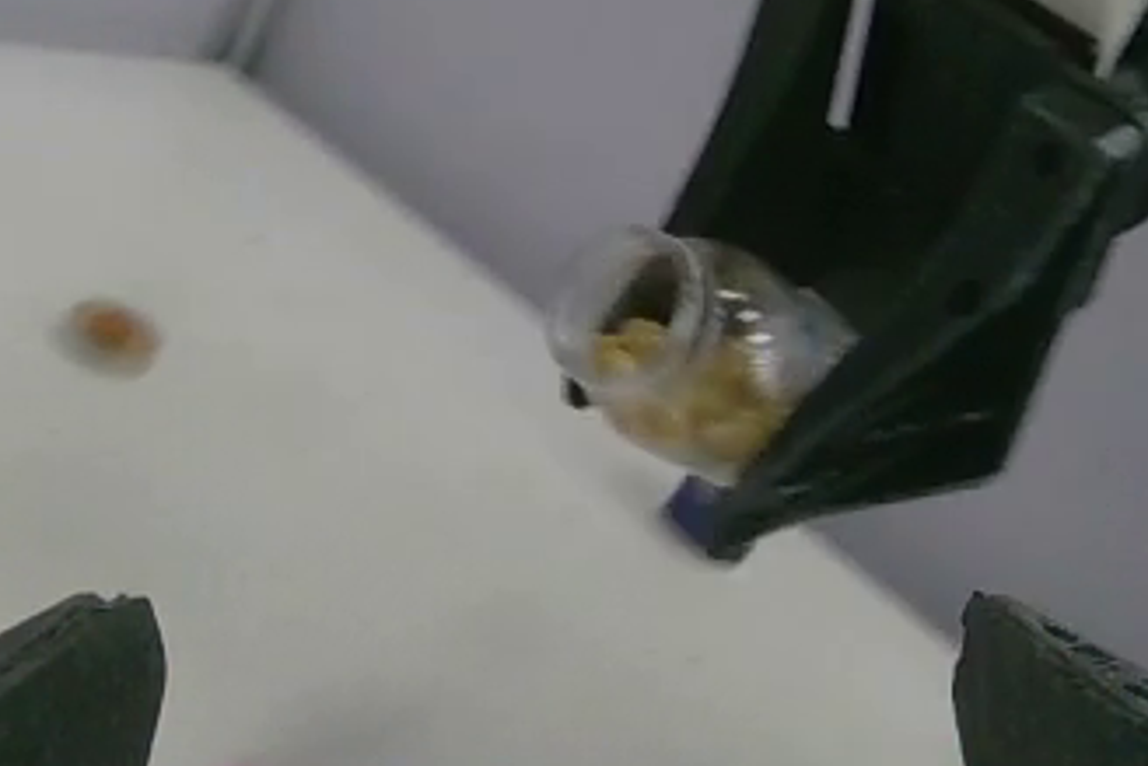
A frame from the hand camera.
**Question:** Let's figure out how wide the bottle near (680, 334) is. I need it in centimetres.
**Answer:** The bottle near (680, 334): about 5.7 centimetres.

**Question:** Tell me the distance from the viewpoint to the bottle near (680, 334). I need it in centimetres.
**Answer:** I'd say 28.7 centimetres.

